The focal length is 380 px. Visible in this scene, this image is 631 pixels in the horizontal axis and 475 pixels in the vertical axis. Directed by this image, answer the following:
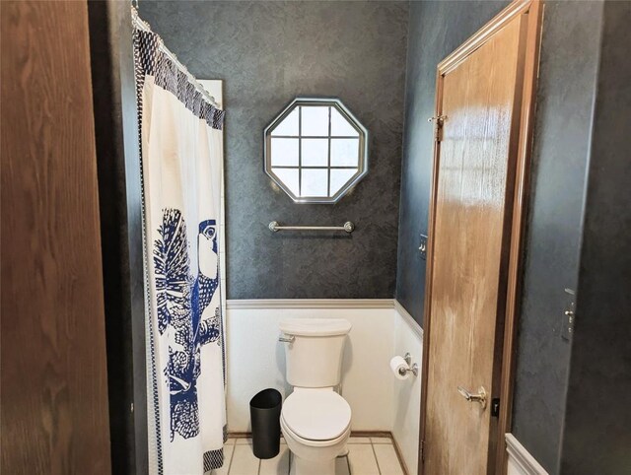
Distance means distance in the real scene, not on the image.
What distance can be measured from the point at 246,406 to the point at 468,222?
1936 mm

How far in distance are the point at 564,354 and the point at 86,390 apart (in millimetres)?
986

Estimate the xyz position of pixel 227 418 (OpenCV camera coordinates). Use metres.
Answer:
(-0.59, 1.20, 2.53)

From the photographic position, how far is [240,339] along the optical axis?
8.13ft

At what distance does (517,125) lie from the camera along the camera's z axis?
40.8 inches

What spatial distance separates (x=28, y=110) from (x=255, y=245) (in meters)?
1.84

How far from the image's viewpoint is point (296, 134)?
238 centimetres

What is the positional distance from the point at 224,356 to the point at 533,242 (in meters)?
1.87

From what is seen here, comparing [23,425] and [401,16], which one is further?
[401,16]

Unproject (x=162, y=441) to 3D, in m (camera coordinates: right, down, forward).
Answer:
(-0.53, 0.70, 1.30)

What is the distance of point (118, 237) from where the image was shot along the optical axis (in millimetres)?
640

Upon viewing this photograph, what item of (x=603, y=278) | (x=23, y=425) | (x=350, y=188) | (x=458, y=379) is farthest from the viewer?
(x=350, y=188)

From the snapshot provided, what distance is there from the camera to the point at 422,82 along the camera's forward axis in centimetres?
200

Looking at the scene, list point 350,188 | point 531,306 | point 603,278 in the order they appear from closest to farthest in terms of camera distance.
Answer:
point 603,278 < point 531,306 < point 350,188

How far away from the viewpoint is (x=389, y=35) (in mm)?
2291

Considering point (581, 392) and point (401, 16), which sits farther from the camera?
point (401, 16)

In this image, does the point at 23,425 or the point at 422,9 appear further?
the point at 422,9

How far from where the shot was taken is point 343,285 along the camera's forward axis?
97.0 inches

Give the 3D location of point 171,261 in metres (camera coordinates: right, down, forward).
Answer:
(-0.49, 0.08, 1.29)

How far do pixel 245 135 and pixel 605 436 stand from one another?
213 centimetres

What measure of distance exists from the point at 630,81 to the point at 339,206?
1.71m

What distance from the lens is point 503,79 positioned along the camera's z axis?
110cm

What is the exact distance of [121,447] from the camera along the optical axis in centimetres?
68
